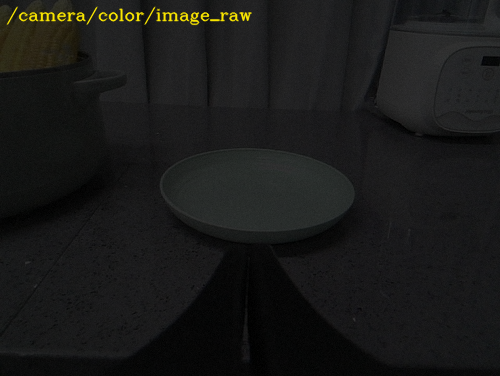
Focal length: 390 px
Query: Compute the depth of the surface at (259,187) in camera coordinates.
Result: 17.3 inches
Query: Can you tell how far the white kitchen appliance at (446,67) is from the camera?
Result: 23.1 inches
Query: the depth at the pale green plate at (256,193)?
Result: 16.8 inches
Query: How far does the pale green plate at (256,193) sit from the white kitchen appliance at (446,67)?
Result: 14.9 inches
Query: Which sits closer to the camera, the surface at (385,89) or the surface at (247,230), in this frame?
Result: the surface at (247,230)
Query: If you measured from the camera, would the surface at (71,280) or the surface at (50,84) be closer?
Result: the surface at (71,280)
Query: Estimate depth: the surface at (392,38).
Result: 27.1 inches
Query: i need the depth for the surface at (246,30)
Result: 30.2 inches
